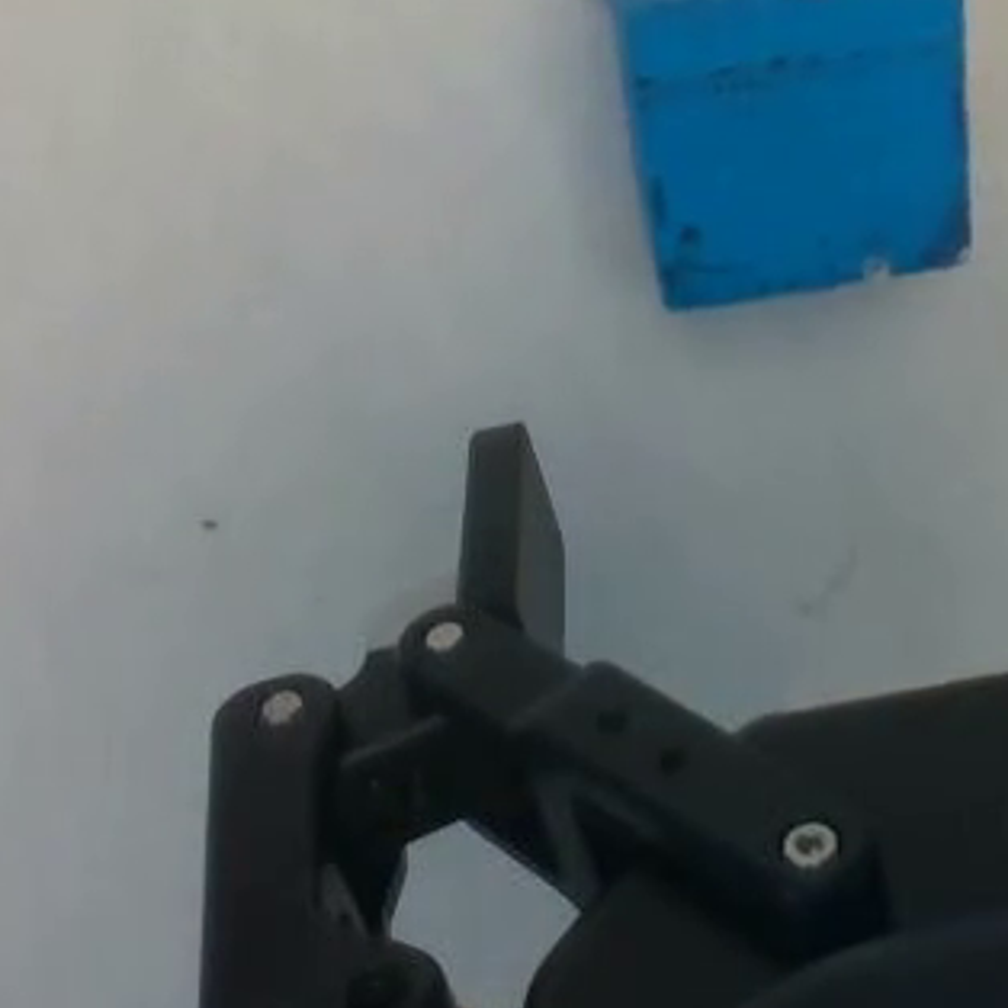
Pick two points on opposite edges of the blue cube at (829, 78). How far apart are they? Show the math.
Actual span ≈ 4.9 cm
Edge pixels: (632, 112), (964, 56)
Apparent span = √((964 - 632)² + (112 - 56)²) = 337 px
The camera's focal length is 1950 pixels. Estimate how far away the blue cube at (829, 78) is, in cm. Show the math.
Distance = focal length × actual span / apparent span = 1950 × 4.9 / 337 = 28.4 cm
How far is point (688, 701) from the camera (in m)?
0.415
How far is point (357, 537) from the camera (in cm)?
38.6
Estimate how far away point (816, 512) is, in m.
0.390
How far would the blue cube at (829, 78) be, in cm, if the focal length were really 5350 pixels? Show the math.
Distance = focal length × actual span / apparent span = 5350 × 4.9 / 337 = 77.8 cm
